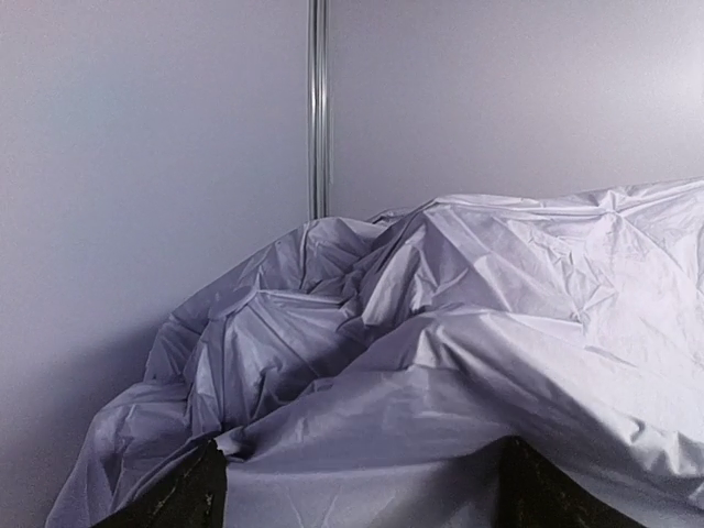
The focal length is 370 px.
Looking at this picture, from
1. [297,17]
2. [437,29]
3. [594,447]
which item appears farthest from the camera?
[297,17]

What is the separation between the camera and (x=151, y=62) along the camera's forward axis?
404 millimetres

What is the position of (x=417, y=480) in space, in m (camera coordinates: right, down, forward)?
(0.015, 0.054, 0.085)

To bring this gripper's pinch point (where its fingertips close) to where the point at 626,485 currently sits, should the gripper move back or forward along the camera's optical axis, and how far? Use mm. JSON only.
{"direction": "back", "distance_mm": 22}

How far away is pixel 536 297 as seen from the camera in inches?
4.45

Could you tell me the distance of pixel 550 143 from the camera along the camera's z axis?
0.540 metres

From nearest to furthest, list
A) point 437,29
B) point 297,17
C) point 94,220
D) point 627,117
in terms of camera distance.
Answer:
point 94,220
point 627,117
point 437,29
point 297,17

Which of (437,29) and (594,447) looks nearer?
(594,447)

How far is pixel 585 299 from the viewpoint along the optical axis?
117mm

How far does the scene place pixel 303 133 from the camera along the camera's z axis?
718mm

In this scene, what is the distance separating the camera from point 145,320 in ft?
1.583

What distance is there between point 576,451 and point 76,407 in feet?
1.836

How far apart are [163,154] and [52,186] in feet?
0.562

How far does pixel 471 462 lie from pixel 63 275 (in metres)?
0.486

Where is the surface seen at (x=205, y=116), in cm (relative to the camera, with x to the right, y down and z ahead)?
(-23.8, -24.1, 50.8)

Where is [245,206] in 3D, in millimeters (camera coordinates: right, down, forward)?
(-198, -115, 625)

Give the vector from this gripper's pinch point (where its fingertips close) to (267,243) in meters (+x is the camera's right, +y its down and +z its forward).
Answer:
(-0.175, -0.106, 0.601)

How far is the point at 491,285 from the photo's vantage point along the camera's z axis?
0.373ft

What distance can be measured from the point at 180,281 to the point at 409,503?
1.758ft

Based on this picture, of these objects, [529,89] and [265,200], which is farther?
[265,200]

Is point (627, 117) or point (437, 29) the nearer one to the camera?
point (627, 117)

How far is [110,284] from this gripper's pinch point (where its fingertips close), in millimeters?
473

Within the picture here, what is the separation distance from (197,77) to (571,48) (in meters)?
0.602

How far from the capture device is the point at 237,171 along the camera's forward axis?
59.3 cm

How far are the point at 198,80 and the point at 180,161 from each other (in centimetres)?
13.0

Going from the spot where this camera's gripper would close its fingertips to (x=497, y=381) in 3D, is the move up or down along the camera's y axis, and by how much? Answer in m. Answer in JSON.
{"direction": "up", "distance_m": 0.026}

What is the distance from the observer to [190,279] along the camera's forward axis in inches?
21.50
